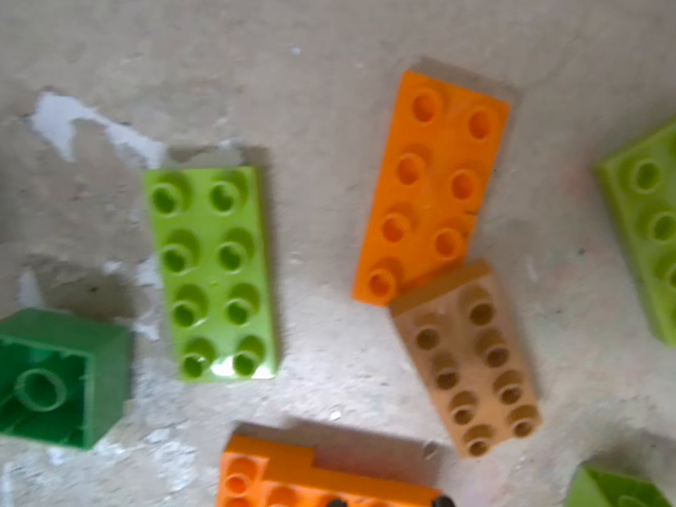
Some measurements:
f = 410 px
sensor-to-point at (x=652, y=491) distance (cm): 13.7
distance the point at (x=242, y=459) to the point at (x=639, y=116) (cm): 16.6
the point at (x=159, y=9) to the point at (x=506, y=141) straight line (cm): 10.6
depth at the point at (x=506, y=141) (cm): 12.5
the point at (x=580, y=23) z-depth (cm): 11.7
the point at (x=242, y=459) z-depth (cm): 14.6
